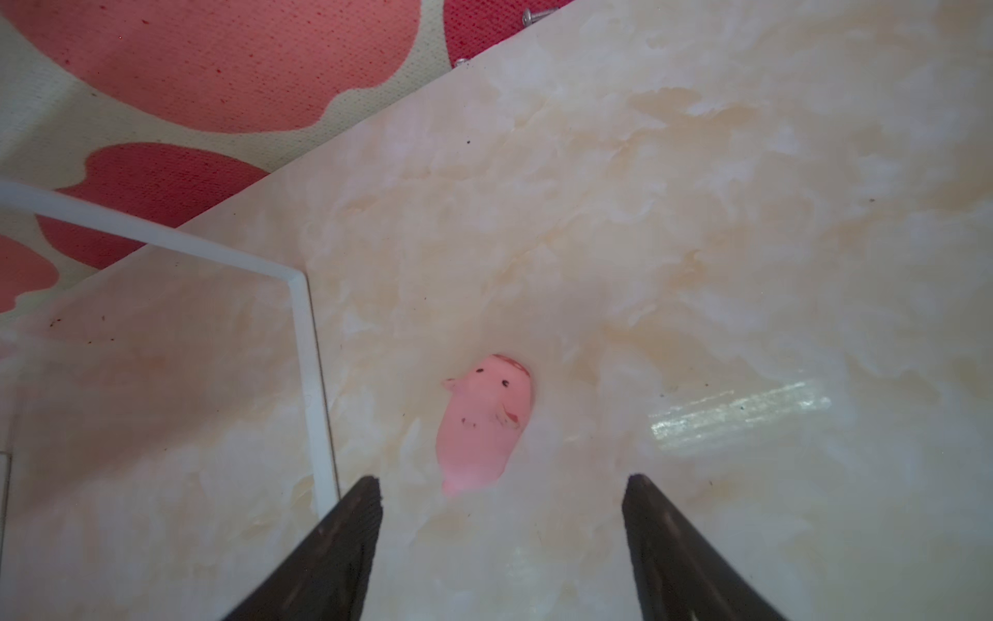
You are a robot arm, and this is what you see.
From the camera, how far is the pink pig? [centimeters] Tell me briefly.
I'd estimate 12.4 centimetres.

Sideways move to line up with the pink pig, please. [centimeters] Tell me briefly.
That's 0.3 centimetres left.

